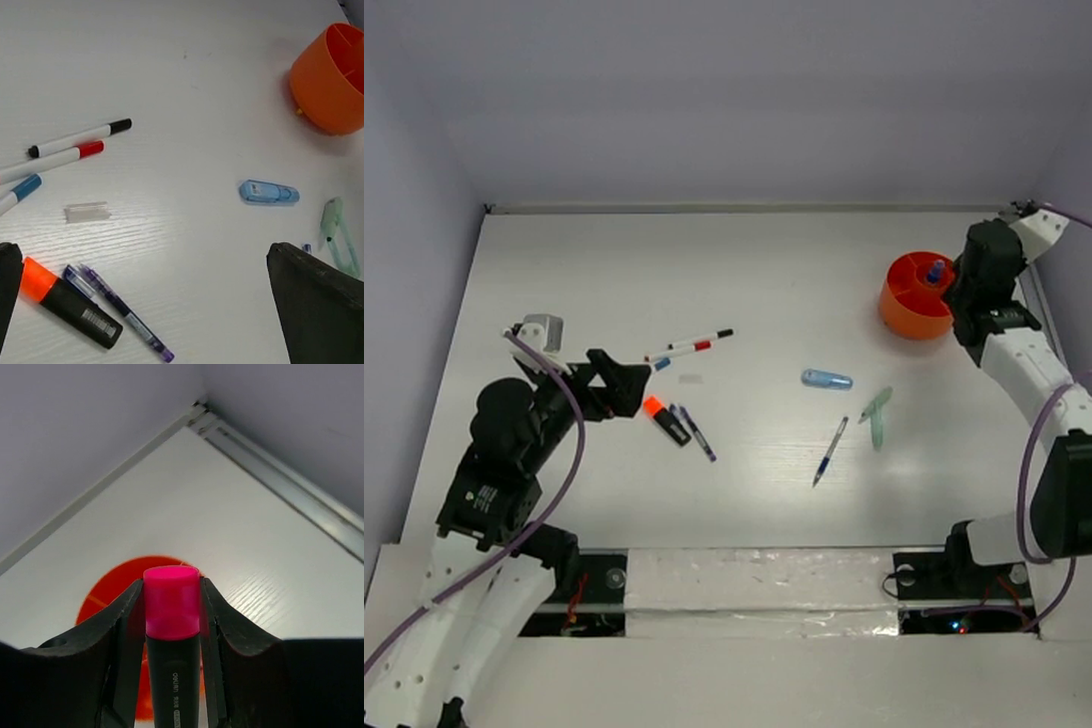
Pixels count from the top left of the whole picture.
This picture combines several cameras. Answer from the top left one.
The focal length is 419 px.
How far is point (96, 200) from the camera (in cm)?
41.5
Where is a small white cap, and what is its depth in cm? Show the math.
Location: (85, 212)
Edges: (66, 214), (108, 210)
Span in the image = sqrt((108 - 66)**2 + (214 - 210)**2) = 42 px
True span ~ 4.2 cm
Depth = focal length * true span / span in the image = 419 * 4.2 / 42 = 41.9 cm
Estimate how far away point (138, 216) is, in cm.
42.9
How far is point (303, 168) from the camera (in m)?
0.58
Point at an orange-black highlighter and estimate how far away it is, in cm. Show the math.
Location: (72, 303)
Edges: (59, 318), (77, 289)
Span in the image = sqrt((77 - 59)**2 + (318 - 289)**2) = 34 px
True span ~ 2.8 cm
Depth = focal length * true span / span in the image = 419 * 2.8 / 34 = 34.5 cm
